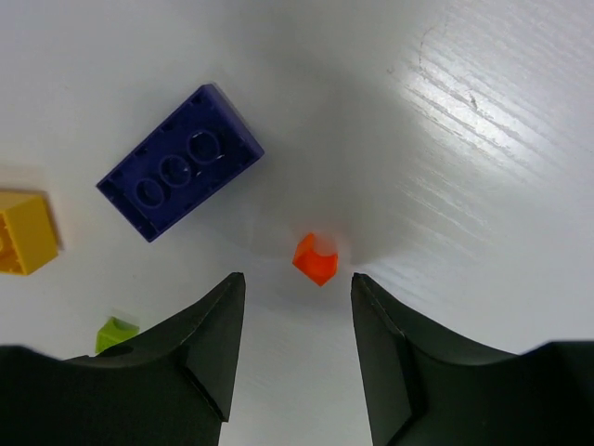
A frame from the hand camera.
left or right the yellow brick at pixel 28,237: Left.
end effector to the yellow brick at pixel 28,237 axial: 2.0 centimetres.
